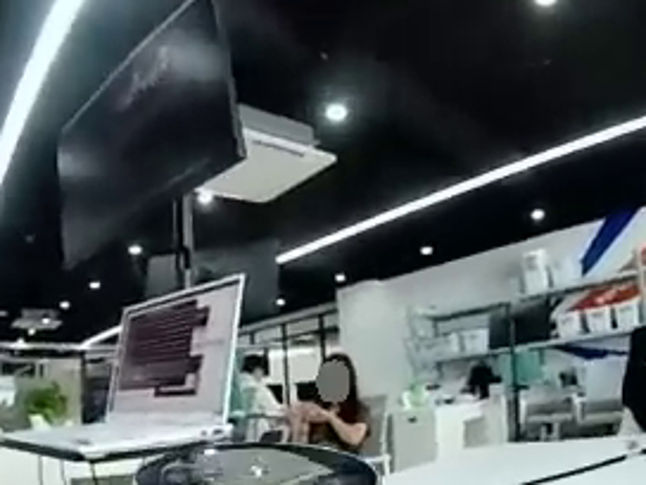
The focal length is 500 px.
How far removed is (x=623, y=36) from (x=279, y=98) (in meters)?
2.516

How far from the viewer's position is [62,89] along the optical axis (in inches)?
118.03

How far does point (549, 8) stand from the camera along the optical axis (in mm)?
2649

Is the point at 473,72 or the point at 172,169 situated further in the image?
the point at 473,72

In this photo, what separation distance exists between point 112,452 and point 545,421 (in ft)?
14.151

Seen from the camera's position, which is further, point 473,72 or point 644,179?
point 644,179

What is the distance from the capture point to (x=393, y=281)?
6.139 meters

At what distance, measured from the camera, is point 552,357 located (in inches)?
188.47

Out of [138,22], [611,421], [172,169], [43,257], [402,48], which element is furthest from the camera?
[43,257]

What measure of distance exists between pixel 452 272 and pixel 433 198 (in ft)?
6.227

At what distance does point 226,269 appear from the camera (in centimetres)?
210.0

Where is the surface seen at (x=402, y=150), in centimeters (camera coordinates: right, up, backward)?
(69.7, 80.4, -429.9)

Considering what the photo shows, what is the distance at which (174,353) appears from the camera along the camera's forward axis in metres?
0.813

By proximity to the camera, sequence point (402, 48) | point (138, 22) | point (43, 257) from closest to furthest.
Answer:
point (138, 22) < point (402, 48) < point (43, 257)

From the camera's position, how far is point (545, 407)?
13.417ft

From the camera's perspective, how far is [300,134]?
10.974ft

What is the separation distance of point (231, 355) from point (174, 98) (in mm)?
428

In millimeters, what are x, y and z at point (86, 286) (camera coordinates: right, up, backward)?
(-2824, -468, -5544)

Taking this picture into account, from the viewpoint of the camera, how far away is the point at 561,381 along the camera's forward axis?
4.574m

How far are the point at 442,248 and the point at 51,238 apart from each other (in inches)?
181.07

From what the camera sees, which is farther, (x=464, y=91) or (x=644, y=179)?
(x=644, y=179)

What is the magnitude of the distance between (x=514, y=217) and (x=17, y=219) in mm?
5413

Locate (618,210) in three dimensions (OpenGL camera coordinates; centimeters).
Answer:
(323.0, 47.3, -480.5)
